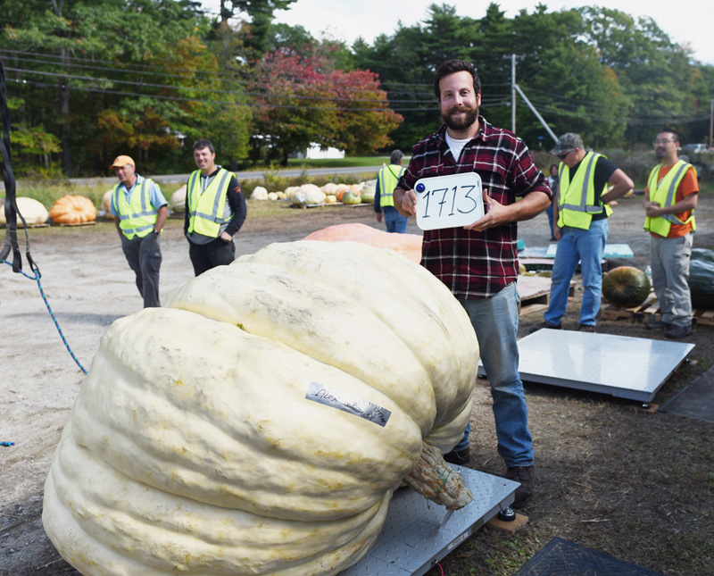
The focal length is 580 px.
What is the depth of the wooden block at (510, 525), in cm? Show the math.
Opposite edges: (485, 525), (528, 518)
Real size ≈ 20.0 cm
Size in the image = √((528 − 485)² + (525 − 518)²) = 44 px
Distance from the camera = focal length × real size ÷ size in the image = 580 × 20.0 ÷ 44 = 263.6 cm
